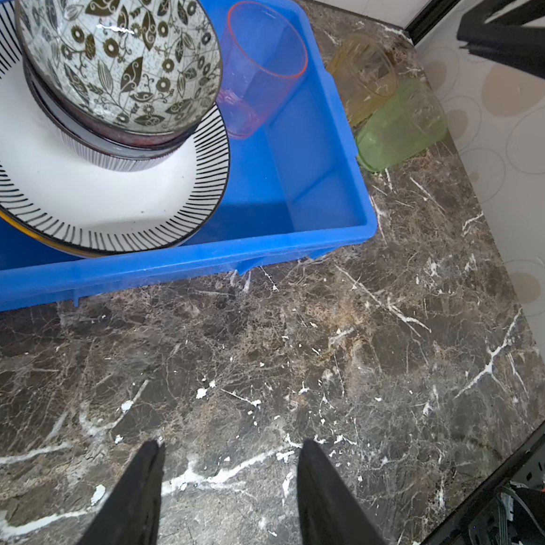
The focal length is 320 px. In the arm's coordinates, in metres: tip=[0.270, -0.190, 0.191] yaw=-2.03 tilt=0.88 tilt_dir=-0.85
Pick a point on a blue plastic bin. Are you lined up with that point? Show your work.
Blue plastic bin: at (74, 281)
Spot straight below the gripper: (128, 422)
Offset right in the picture ≈ -0.049 m
Offset up in the picture ≈ 0.073 m
Picture right, in the arm's axes = (cos(yaw), sin(yaw)) = (cos(-2.03), sin(-2.03)) = (-0.443, -0.896)
Picture up, in the arm's axes = (-sin(yaw), cos(yaw)) = (0.896, -0.443)
Move = offset right × picture right + offset up × picture up = -0.049 × (-0.443, -0.896) + 0.073 × (0.896, -0.443) = (0.087, 0.012) m
Target = tip + move = (0.270, -0.190) + (0.087, 0.012) = (0.357, -0.178) m
Distance to move = √(0.087² + 0.012²) = 0.088 m
Lined up (within 0.02 m)? 0.088 ≥ 0.02, so no
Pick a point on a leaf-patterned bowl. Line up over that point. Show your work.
Leaf-patterned bowl: at (118, 61)
Spot straight below the gripper: (128, 422)
Offset right in the picture ≈ -0.042 m
Offset up in the picture ≈ 0.237 m
Picture right, in the arm's axes = (cos(yaw), sin(yaw)) = (cos(-2.03), sin(-2.03)) = (-0.443, -0.896)
Picture up, in the arm's axes = (-sin(yaw), cos(yaw)) = (0.896, -0.443)
Move = offset right × picture right + offset up × picture up = -0.042 × (-0.443, -0.896) + 0.237 × (0.896, -0.443) = (0.231, -0.067) m
Target = tip + move = (0.270, -0.190) + (0.231, -0.067) = (0.501, -0.257) m
Distance to move = √(0.231² + (-0.067)²) = 0.241 m
Lined up before moving (within 0.02 m)? 0.241 ≥ 0.02, so no
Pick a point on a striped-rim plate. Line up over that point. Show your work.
Striped-rim plate: at (94, 193)
Spot straight below the gripper: (128, 422)
Offset right in the picture ≈ -0.046 m
Offset up in the picture ≈ 0.161 m
Picture right, in the arm's axes = (cos(yaw), sin(yaw)) = (cos(-2.03), sin(-2.03)) = (-0.443, -0.896)
Picture up, in the arm's axes = (-sin(yaw), cos(yaw)) = (0.896, -0.443)
Move = offset right × picture right + offset up × picture up = -0.046 × (-0.443, -0.896) + 0.161 × (0.896, -0.443) = (0.165, -0.030) m
Target = tip + move = (0.270, -0.190) + (0.165, -0.030) = (0.435, -0.220) m
Distance to move = √(0.165² + (-0.030)²) = 0.168 m
Lined up before moving (within 0.02 m)? 0.168 ≥ 0.02, so no
